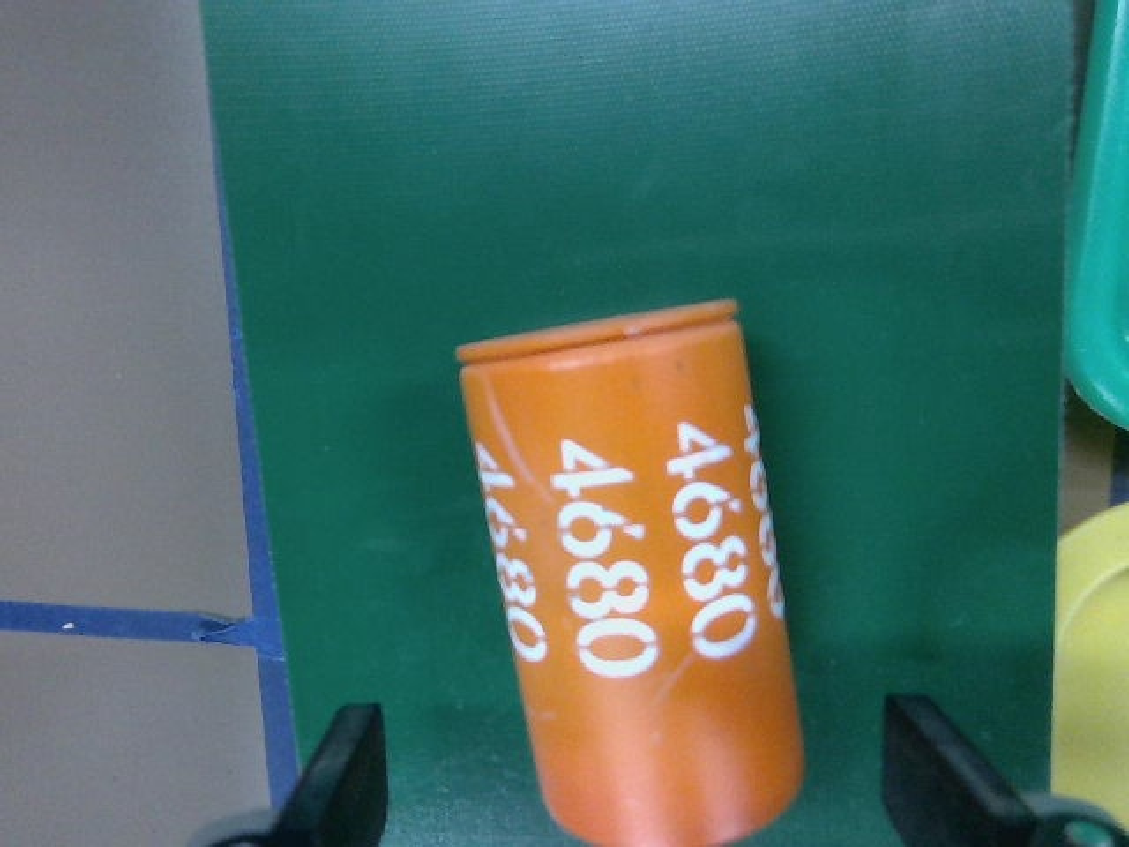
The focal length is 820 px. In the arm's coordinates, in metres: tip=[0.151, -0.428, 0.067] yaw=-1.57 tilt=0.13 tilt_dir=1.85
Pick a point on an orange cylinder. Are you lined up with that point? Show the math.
Orange cylinder: pixel (618, 436)
Going straight down, the gripper lands at: (630, 724)
Error right in the image ≈ 0.000 m
Error up in the image ≈ 0.063 m
Image right, in the arm's axes = (cos(yaw), sin(yaw)) = (cos(-1.57), sin(-1.57)) = (0.001, -1.000)
Image up, in the arm's axes = (-sin(yaw), cos(yaw)) = (1.000, 0.001)
Move = error right × image right + error up × image up = 0.000 × (0.001, -1.000) + 0.063 × (1.000, 0.001) = (0.063, 0.000) m
New position = tip + move = (0.151, -0.428) + (0.063, 0.000) = (0.214, -0.428) m
Distance to move = √(0.063² + 0.000²) = 0.063 m
Lined up (within 0.02 m)? 0.063 ≥ 0.02, so no
